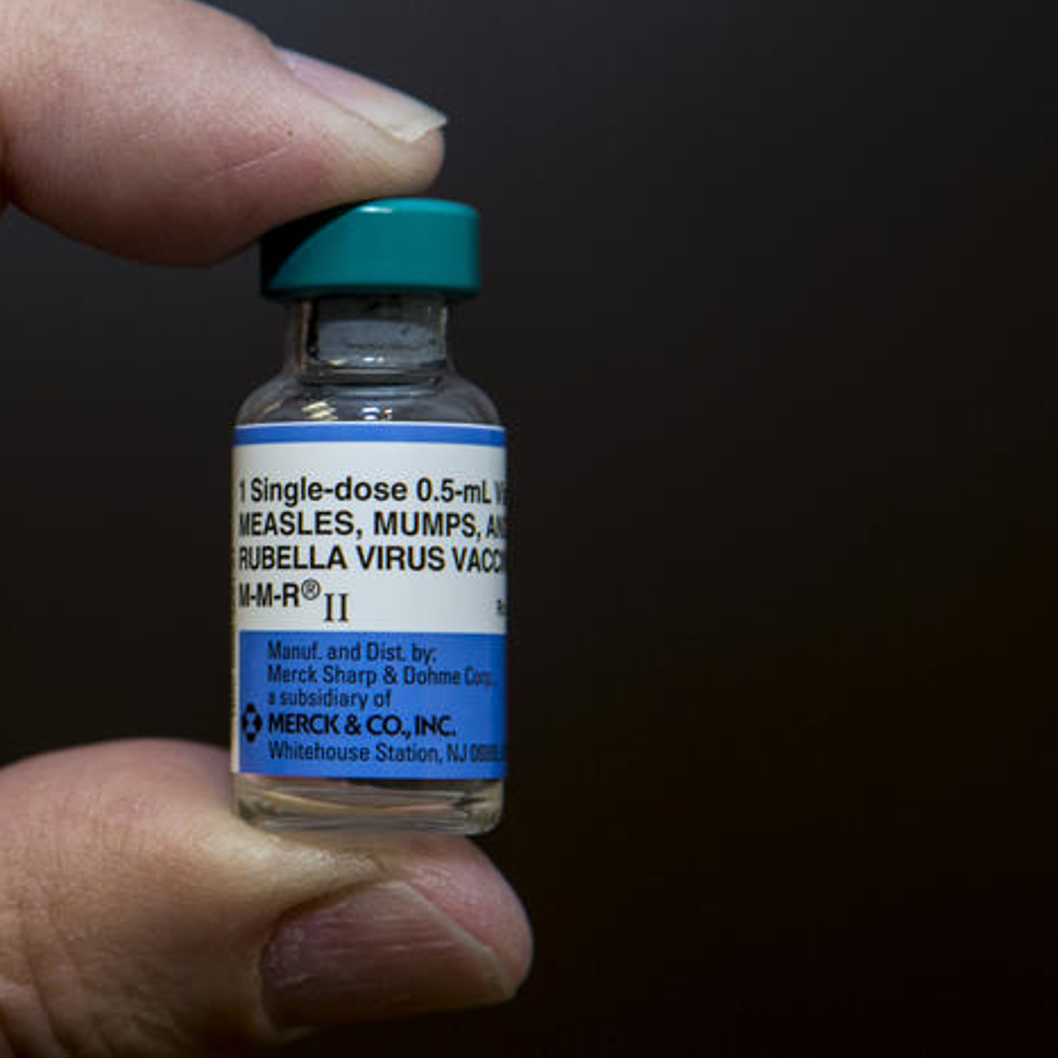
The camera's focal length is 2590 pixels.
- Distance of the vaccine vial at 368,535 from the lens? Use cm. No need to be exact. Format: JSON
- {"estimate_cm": 15}
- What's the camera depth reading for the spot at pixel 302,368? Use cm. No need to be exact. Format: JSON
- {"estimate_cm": 17}
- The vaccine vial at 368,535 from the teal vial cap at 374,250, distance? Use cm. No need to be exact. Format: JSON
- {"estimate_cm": 2}
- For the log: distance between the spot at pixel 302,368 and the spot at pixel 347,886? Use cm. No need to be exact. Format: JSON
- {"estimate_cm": 3}
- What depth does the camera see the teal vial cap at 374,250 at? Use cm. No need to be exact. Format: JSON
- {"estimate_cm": 16}
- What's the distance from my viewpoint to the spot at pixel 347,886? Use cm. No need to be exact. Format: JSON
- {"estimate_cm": 16}
